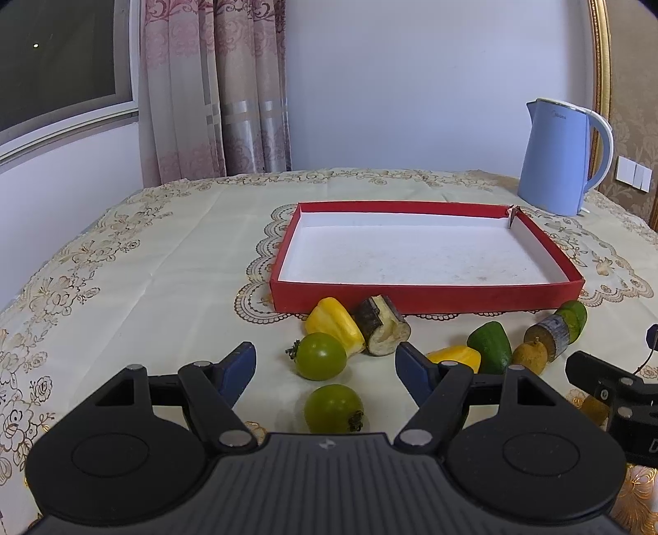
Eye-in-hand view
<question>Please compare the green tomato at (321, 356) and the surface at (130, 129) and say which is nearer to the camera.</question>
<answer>The green tomato at (321, 356) sits closer.</answer>
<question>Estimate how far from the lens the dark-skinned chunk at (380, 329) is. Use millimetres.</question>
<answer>Roughly 213 mm.</answer>
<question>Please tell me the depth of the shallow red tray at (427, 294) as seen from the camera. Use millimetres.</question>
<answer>Its depth is about 245 mm.</answer>
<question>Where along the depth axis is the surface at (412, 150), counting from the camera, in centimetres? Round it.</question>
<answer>114 cm.</answer>
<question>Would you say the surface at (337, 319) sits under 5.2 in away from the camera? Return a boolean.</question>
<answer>false</answer>
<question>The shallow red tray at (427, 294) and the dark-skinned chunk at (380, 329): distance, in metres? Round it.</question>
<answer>Straight line: 0.06 m.</answer>
